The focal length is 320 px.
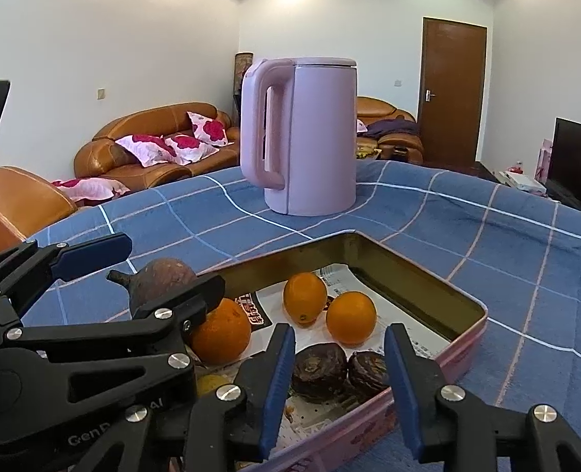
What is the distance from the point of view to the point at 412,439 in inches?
2.38

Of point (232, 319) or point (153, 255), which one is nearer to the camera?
point (232, 319)

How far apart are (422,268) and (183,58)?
3.802m

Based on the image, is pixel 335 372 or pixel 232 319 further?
pixel 232 319

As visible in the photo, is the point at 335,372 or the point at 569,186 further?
the point at 569,186

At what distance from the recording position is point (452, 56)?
3260 mm

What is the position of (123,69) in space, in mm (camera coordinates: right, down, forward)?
(-1612, -1537, 2370)

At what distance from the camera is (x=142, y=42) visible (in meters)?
2.468

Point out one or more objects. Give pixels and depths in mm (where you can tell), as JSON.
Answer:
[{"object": "pink tin tray", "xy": [473, 323]}, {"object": "pink kettle", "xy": [303, 137], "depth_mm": 389}, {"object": "big brown round fruit", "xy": [163, 287]}]

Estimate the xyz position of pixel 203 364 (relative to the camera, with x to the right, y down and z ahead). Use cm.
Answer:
(-6.1, 8.5, 19.6)

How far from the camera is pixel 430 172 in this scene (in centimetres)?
42.1

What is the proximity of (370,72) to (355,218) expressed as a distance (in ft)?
13.224

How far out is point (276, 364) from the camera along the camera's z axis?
9.1 cm

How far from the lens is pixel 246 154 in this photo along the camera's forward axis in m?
0.366

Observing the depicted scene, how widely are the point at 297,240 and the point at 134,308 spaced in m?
0.221

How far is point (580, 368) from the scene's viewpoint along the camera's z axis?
0.150 meters

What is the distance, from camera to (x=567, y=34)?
1.240 metres

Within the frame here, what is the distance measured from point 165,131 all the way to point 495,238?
289.3 cm
